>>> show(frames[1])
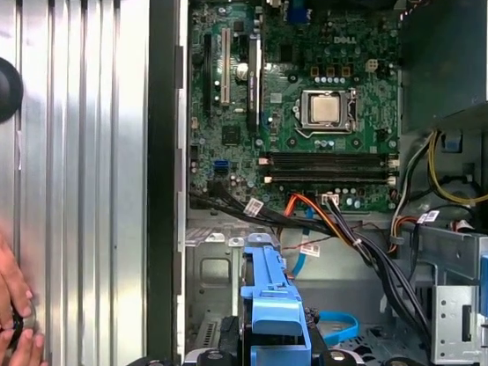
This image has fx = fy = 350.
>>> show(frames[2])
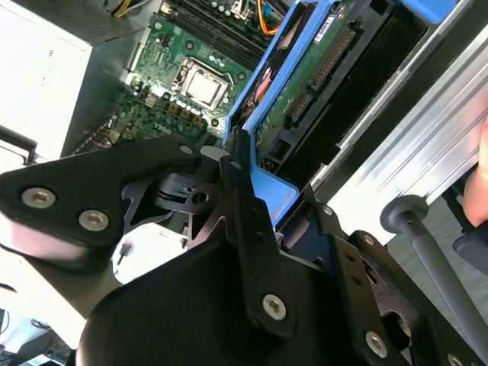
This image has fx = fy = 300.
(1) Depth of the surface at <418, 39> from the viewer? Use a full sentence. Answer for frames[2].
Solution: Relative to the camera, the surface at <418, 39> sits at a depth of 112 mm.
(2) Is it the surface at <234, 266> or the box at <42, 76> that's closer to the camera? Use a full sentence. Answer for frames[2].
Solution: The nearer to the camera, of the surface at <234, 266> and the box at <42, 76>, is the surface at <234, 266>.
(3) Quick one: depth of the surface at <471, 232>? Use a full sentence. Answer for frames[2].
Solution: Along the camera's viewing axis, the surface at <471, 232> is 629 mm out.
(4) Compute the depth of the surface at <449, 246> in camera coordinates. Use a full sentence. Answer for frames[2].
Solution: The surface at <449, 246> has a depth from the camera of 1688 mm.
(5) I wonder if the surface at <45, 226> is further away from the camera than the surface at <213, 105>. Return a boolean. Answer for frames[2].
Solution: false
